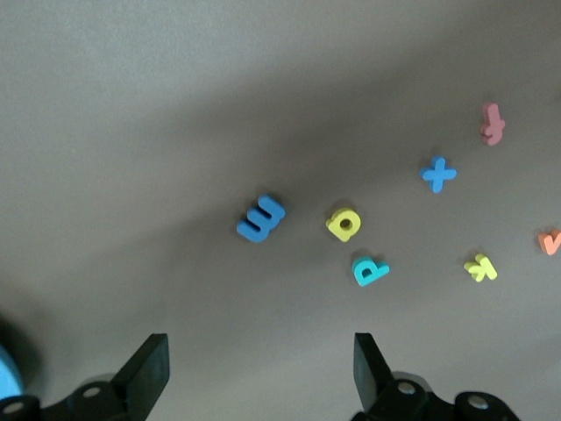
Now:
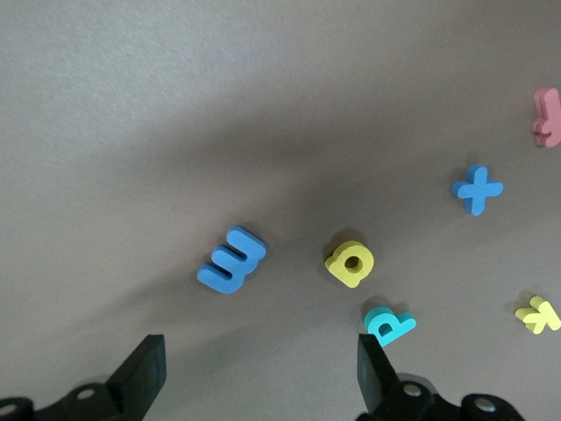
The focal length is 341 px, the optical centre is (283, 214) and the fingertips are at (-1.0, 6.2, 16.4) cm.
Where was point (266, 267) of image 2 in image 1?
[284, 224]
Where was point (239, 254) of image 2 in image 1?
[266, 214]
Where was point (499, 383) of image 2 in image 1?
[449, 317]
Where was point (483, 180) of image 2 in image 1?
[442, 167]
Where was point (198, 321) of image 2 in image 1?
[234, 261]
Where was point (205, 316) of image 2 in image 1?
[239, 258]
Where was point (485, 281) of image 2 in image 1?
[441, 240]
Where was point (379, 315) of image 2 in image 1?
[362, 262]
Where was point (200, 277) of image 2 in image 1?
[238, 230]
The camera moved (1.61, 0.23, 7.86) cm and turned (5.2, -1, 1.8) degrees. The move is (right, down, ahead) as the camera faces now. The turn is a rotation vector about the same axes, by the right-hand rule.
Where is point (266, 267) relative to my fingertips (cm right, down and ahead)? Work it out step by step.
In image 1: (284, 224)
Lens distortion: small
With the camera's turn undone = (284, 224) rotated by (-5.2, 1, -1.8) degrees = (291, 255)
Shift in x = 291 - 266 = 25 px
Pixels from centre = 291 - 283 = 8 px
Depth = (focal length * move right - pixels from centre * move ahead) / shift = (341 * 1.61 - 8 * 7.86) / 25 = (549.01 - 62.88) / 25 = 486.13 / 25 = 19.4 cm
Right of the camera = (x - centre x) * depth / focal length = (266 - 283) * 19.4 / 341 = -1.0 cm
Down from the camera = (y - centre y) * depth / focal length = (267 - 214) * 19.4 / 341 = 3.0 cm
Offset = (right, down, depth) - fingertips = (-1.0, 3.0, 19.4) - (-1.0, 6.2, 16.4) = (0.0, -3.2, 3.0) cm
Would the fingertips close on that exact spot? no
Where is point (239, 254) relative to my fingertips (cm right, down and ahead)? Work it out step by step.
In image 1: (266, 214)
Lens distortion: small
With the camera's turn undone = (266, 214) rotated by (-5.2, 1, -1.8) degrees = (272, 245)
Shift in x = 272 - 239 = 33 px
Pixels from centre = 272 - 283 = -11 px
Depth = (focal length * move right - pixels from centre * move ahead) / shift = (341 * 1.61 - (-11) * 7.86) / 33 = (549.01 - (-86.46)) / 33 = 635.47 / 33 = 19.3 cm
Right of the camera = (x - centre x) * depth / focal length = (239 - 283) * 19.3 / 341 = -2.5 cm
Down from the camera = (y - centre y) * depth / focal length = (254 - 214) * 19.3 / 341 = 2.3 cm
Offset = (right, down, depth) - fingertips = (-2.5, 2.3, 19.3) - (-1.0, 6.2, 16.4) = (-1.5, -3.9, 2.9) cm
Would the fingertips close on that exact spot? no
